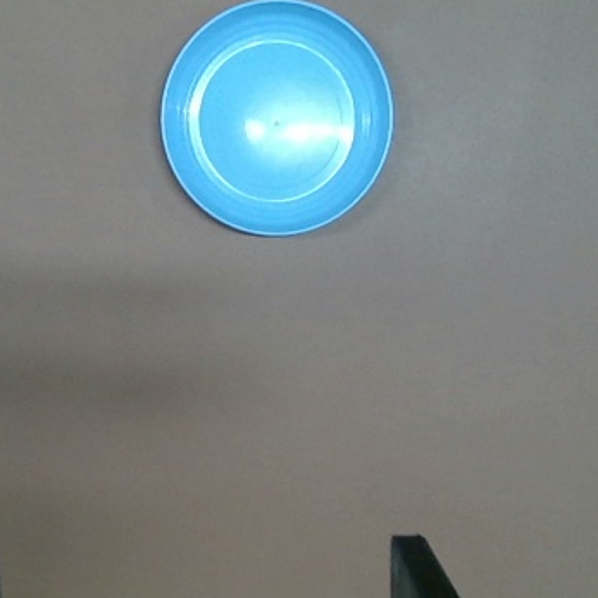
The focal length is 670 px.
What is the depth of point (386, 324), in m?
0.614
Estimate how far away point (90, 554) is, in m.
0.654
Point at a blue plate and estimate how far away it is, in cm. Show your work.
Location: (276, 114)
Edges: (195, 35), (360, 199)
Size in the image = sqrt((360 - 195)^2 + (199 - 35)^2) = 233 px
Physical size: about 19.6 cm
Depth = focal length * physical size / size in the image = 670 * 19.6 / 233 = 56.4 cm
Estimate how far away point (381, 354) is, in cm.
61.8
